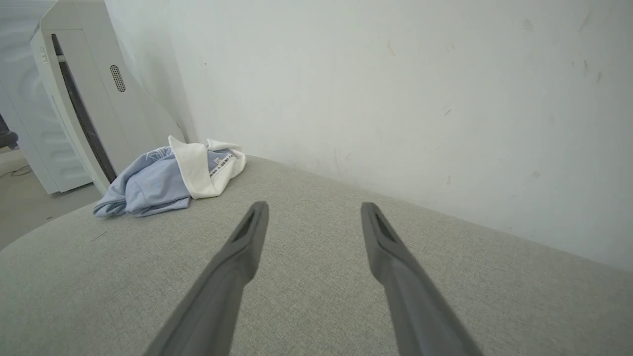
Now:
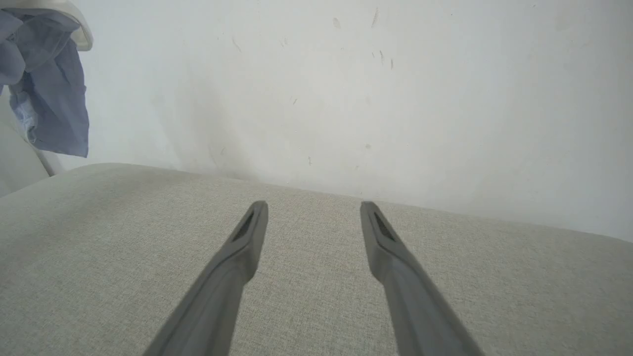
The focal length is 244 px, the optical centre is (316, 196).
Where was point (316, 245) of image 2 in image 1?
[497, 302]
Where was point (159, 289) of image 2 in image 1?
[323, 313]
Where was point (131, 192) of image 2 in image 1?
[274, 190]
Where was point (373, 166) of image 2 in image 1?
[537, 199]
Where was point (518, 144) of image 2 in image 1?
out of view
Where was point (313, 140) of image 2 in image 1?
[459, 157]
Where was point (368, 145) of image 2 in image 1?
[536, 173]
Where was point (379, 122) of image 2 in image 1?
[561, 147]
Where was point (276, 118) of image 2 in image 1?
[418, 129]
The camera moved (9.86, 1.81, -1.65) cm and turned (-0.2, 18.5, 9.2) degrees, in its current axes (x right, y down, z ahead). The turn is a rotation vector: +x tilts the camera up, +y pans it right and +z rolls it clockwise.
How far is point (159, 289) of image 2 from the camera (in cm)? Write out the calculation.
In image 1: (323, 313)
Lens distortion: small
With the camera's turn undone = (323, 313) rotated by (0.2, -18.5, -9.2) degrees = (262, 319)
Shift in x = 262 - 159 = 103 px
Pixels from centre = 262 - 316 = -54 px
Depth = (focal length * move right - pixels from centre * move ahead) / shift = (244 * 9.86 - (-54) * (-1.65)) / 103 = (2405.84 - 89.1) / 103 = 2316.74 / 103 = 22.5 cm
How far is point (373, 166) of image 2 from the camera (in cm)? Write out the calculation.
In image 1: (537, 199)
Lens distortion: too large to triangulate
Estimated depth ~ 49.0 cm
